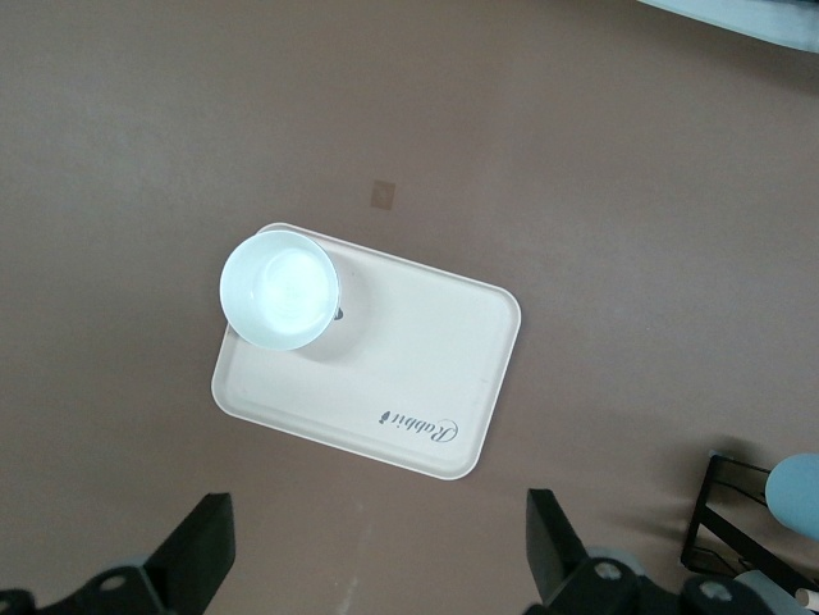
the 3d offset from hand to the white cup at pixel (279, 288) in hand frame
(in cm)
left by 13.4, up by 5.6, forward by 37.4
